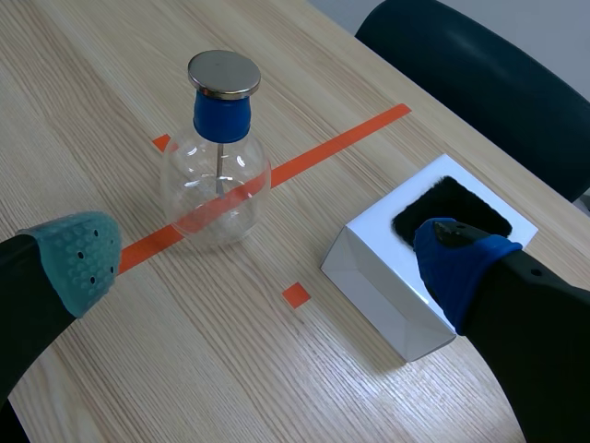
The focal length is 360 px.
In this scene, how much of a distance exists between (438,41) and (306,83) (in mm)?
248

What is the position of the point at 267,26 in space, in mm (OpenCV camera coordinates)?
(-52, -303, 562)

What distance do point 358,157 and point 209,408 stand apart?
0.313m

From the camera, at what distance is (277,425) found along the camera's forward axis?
0.266 metres

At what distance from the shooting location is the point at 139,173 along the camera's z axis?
361 mm

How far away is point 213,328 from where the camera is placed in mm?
295

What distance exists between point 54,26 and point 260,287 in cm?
43.2

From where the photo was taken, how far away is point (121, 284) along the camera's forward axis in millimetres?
297

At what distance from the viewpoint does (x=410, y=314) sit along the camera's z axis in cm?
27.8

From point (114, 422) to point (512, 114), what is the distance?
0.617 metres

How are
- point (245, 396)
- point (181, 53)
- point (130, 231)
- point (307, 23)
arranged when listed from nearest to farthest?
point (245, 396), point (130, 231), point (181, 53), point (307, 23)

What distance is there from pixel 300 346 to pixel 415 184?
17.5 cm

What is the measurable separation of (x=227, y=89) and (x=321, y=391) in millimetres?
235

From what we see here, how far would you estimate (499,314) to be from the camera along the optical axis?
85mm

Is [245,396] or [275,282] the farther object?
[275,282]

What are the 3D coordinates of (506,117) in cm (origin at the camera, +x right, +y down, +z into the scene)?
(31.6, -15.7, 54.9)

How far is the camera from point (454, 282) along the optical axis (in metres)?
0.099

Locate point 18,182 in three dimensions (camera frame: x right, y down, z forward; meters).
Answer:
(-0.258, -0.034, 0.326)

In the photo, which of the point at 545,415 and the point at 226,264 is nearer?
the point at 545,415

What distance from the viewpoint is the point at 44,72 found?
0.406 metres

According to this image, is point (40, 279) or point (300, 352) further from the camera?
point (300, 352)

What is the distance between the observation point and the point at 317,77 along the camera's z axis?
1.694ft

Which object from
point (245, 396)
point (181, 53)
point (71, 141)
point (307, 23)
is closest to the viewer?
point (245, 396)
